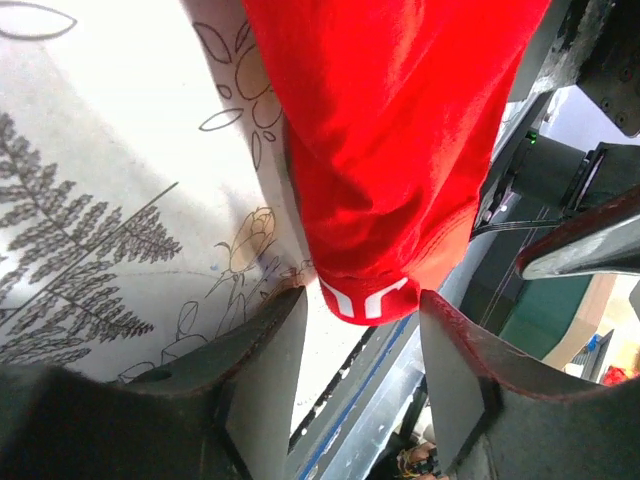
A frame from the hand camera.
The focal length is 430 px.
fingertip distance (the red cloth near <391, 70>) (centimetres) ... 9
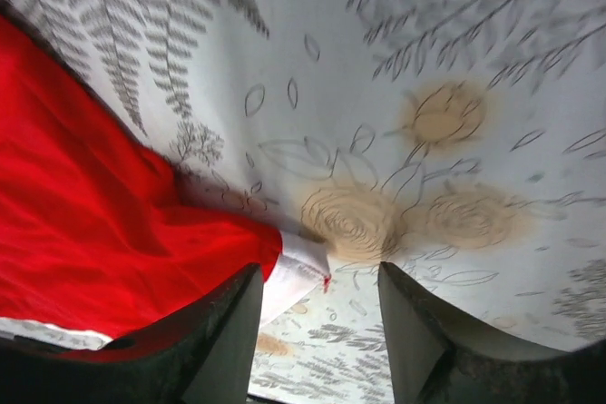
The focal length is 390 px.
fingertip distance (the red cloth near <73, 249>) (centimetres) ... 14
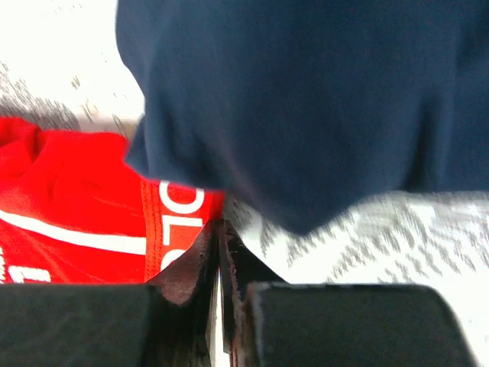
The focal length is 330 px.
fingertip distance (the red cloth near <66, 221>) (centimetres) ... 8
